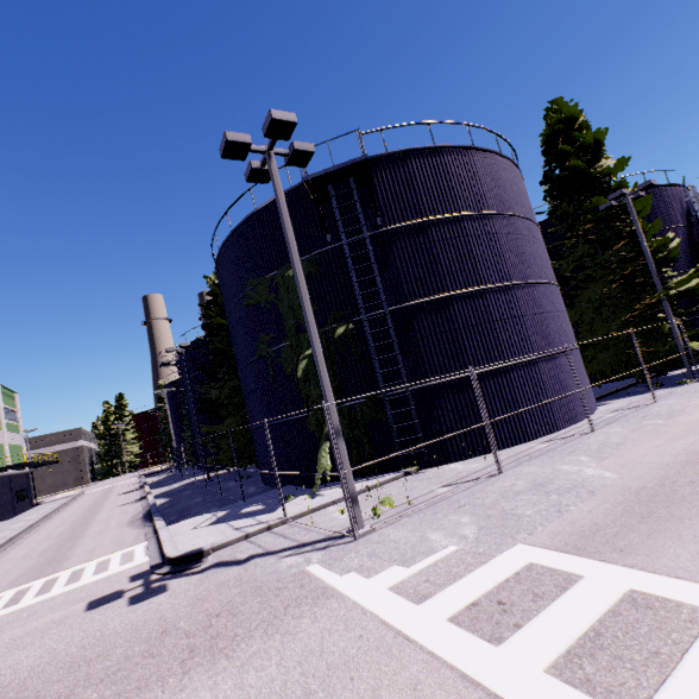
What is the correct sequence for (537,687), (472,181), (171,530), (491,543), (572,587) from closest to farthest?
(537,687)
(572,587)
(491,543)
(171,530)
(472,181)

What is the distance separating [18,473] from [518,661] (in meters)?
60.2

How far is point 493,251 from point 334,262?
647 centimetres

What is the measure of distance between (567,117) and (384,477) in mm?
24333

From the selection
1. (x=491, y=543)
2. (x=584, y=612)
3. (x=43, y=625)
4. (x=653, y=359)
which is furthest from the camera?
(x=653, y=359)

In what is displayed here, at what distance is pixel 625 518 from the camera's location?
21.9ft

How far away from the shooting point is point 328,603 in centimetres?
616

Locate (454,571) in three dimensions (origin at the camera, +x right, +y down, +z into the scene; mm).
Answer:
(1733, 3667, 6246)

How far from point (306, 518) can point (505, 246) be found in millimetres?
13024

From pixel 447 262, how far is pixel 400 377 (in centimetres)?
486

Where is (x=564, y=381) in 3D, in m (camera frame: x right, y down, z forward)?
(8.75, 1.29, 15.75)

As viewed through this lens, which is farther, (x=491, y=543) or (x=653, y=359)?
(x=653, y=359)

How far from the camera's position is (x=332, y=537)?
8.90 m

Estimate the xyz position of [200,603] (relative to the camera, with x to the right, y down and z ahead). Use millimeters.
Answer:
(-2949, 5006, 7305)

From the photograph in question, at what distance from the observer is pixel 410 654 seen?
14.8 ft

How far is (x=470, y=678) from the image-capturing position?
395cm

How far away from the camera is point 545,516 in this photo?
24.3 ft

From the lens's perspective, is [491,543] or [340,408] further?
[340,408]

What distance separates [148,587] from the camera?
8.84 m

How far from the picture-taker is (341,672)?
4.47 meters

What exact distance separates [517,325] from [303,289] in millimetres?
9656

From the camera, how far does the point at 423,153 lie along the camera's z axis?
51.3 feet

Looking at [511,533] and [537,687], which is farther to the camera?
[511,533]
